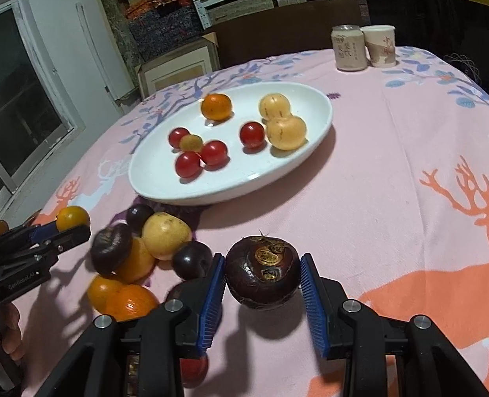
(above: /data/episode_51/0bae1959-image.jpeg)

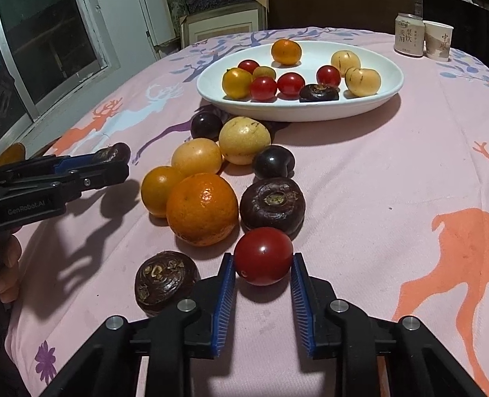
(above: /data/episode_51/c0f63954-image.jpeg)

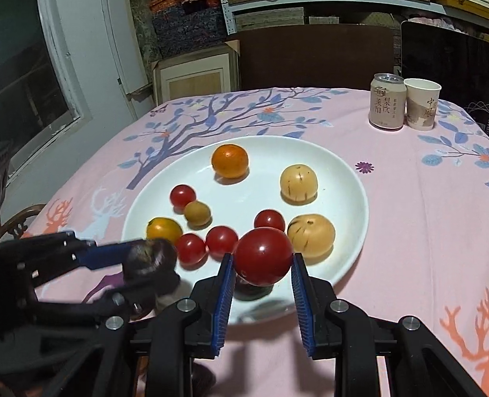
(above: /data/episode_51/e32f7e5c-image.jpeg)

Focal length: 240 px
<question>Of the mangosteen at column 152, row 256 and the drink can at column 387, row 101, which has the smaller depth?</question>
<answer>the mangosteen</answer>
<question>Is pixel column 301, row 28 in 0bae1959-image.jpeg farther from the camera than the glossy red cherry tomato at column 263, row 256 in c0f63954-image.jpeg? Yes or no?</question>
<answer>yes</answer>
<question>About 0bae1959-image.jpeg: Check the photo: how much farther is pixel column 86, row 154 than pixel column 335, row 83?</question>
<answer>about 140 mm</answer>
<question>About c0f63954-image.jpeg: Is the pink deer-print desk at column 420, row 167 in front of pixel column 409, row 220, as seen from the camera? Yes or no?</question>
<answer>no</answer>
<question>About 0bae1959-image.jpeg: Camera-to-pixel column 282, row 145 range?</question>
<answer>about 234 mm</answer>
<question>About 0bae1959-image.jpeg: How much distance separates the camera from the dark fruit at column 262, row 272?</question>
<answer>about 107 mm</answer>
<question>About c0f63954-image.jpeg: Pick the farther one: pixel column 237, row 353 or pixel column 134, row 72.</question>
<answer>pixel column 134, row 72</answer>
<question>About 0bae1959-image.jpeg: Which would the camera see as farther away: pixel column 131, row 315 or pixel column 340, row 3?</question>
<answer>pixel column 340, row 3</answer>
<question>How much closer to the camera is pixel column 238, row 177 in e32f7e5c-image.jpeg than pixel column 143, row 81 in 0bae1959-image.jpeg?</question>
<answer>1147 mm</answer>
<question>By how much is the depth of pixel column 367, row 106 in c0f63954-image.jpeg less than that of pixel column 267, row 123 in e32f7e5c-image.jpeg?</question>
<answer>253 mm</answer>
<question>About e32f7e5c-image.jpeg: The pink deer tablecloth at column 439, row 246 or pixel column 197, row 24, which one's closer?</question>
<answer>the pink deer tablecloth at column 439, row 246</answer>
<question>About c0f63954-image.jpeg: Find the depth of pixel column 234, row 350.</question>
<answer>about 108 mm</answer>
